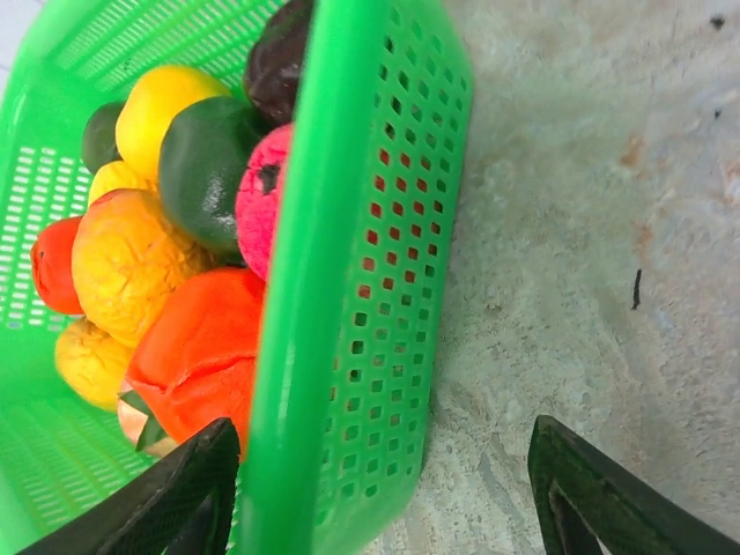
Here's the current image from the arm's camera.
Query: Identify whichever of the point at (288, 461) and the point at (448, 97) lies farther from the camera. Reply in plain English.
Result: Looking at the point at (288, 461) and the point at (448, 97), the one further back is the point at (448, 97).
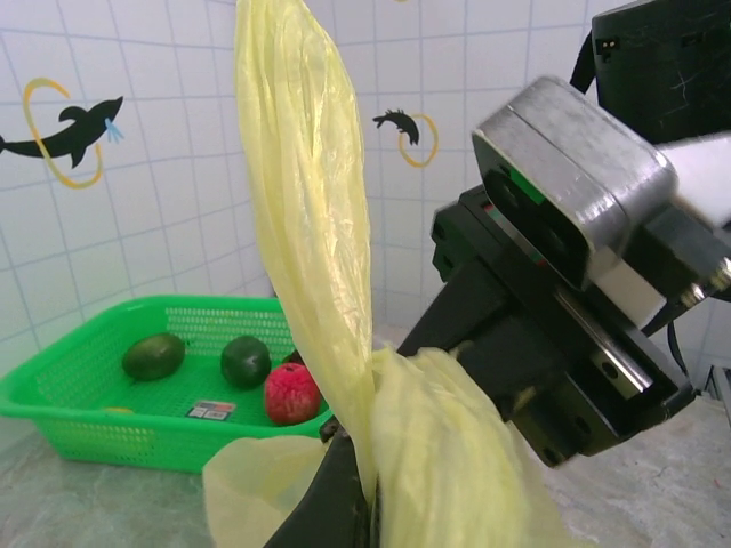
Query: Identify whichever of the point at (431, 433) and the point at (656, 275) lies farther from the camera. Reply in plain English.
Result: Looking at the point at (431, 433) and the point at (656, 275), the one further back is the point at (656, 275).
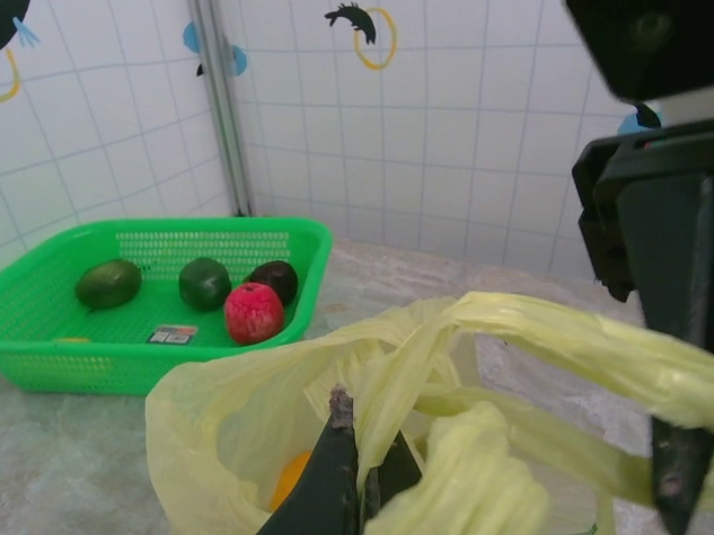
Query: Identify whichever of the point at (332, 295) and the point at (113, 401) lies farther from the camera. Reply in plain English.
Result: Looking at the point at (332, 295) and the point at (113, 401), the one further back is the point at (332, 295).
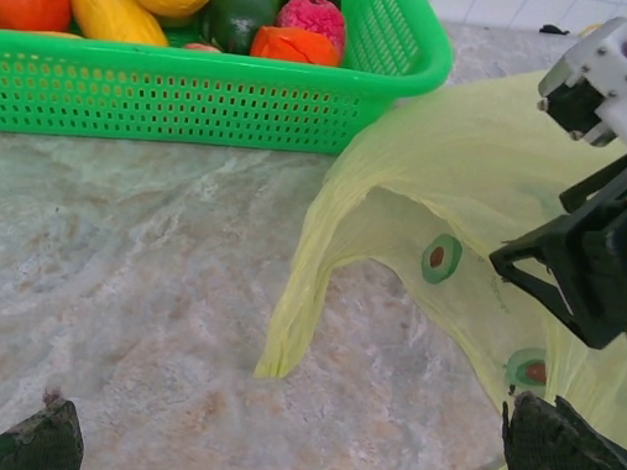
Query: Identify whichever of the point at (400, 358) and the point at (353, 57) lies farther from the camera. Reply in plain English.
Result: Looking at the point at (400, 358) and the point at (353, 57), the one further back is the point at (353, 57).
